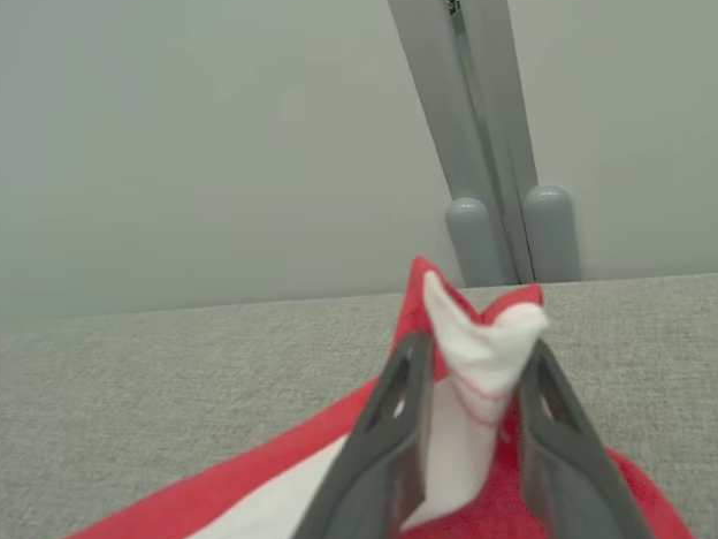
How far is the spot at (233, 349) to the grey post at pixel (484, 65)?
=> about 28.3 cm
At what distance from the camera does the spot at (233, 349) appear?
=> about 23.2 cm
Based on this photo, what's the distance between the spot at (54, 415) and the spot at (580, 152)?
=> about 37.6 cm
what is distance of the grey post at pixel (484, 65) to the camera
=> about 40.4 cm
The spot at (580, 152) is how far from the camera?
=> about 42.6 cm
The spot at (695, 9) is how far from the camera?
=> about 33.8 cm
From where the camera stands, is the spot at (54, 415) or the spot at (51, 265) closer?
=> the spot at (54, 415)
